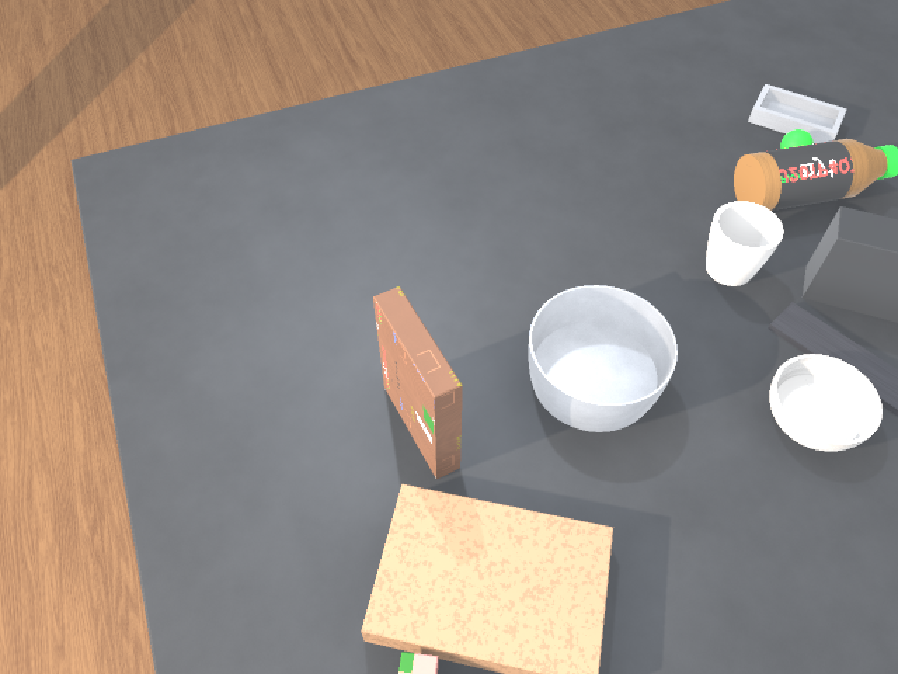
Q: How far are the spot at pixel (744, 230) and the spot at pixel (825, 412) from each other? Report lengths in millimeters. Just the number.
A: 173
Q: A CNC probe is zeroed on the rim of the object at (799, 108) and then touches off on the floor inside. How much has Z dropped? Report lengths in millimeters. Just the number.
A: 11
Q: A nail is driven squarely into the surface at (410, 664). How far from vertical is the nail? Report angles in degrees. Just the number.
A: 0
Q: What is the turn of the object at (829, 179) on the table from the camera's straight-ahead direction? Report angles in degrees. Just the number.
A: 77
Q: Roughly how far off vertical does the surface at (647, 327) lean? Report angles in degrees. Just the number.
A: 6
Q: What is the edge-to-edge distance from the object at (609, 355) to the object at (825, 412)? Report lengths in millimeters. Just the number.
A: 77
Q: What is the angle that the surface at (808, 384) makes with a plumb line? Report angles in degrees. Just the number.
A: 90
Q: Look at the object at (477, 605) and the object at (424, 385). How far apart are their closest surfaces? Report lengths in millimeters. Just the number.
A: 19
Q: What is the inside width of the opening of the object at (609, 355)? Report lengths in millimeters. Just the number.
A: 106
